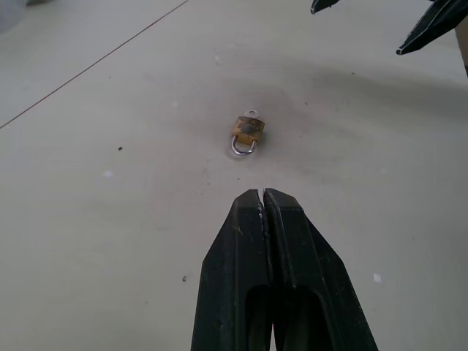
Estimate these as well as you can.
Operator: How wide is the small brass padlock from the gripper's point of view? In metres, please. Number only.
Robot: 0.02
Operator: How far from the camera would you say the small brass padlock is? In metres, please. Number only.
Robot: 0.23
